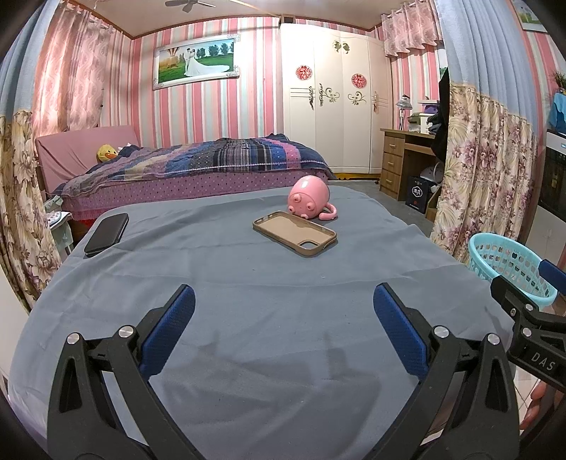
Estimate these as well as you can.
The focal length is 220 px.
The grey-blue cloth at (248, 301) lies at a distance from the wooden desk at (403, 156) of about 219 cm.
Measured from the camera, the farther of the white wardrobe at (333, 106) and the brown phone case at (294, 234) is the white wardrobe.
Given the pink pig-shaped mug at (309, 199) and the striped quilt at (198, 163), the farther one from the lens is the striped quilt.
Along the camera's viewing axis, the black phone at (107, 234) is 34 cm out.
